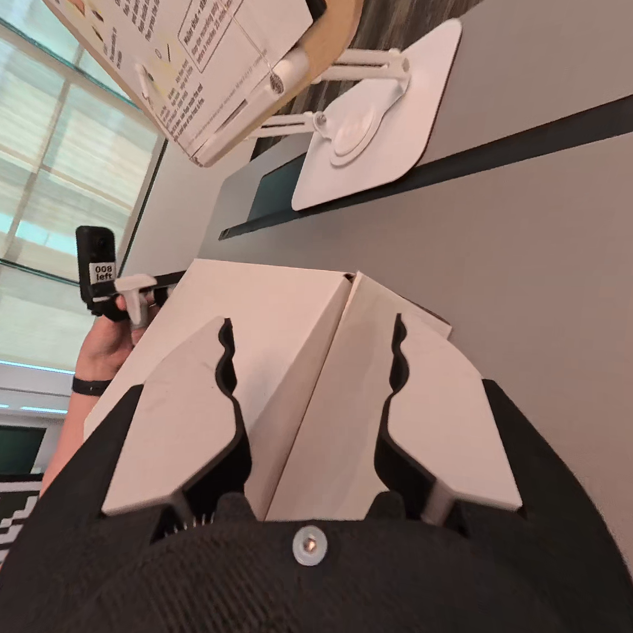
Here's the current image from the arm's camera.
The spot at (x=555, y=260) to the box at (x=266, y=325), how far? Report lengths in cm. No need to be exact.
17 centimeters
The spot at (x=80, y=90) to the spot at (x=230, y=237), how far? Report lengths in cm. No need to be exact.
283 centimeters
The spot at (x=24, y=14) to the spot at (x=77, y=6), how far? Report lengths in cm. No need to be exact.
316 centimeters
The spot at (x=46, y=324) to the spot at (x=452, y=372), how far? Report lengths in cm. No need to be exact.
313 centimeters
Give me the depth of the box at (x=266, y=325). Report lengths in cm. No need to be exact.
18 centimeters
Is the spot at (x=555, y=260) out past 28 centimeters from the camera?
nope
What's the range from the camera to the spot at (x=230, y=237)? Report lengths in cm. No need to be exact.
65 centimeters
